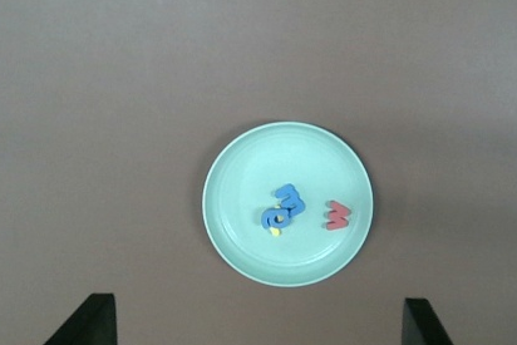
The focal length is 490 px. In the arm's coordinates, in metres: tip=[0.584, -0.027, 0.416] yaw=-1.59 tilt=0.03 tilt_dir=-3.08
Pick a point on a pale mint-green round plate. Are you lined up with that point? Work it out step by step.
Pale mint-green round plate: at (280, 154)
Spot straight below the gripper: (282, 148)
Gap right in the picture ≈ -0.002 m
Gap up in the picture ≈ -0.007 m
Picture right, in the arm's axes = (cos(yaw), sin(yaw)) = (cos(-1.59), sin(-1.59)) = (-0.019, -1.000)
Picture up, in the arm's axes = (-sin(yaw), cos(yaw)) = (1.000, -0.019)
Move = gap right * picture right + gap up * picture up = -0.002 * (-0.019, -1.000) + (-0.007) * (1.000, -0.019) = (-0.007, 0.002) m
Goal = tip + move = (0.584, -0.027) + (-0.007, 0.002) = (0.577, -0.025) m
Distance to move = sqrt((-0.007)^2 + 0.002^2) = 0.007 m
Lined up (within 0.02 m)? 0.007 < 0.02, so yes
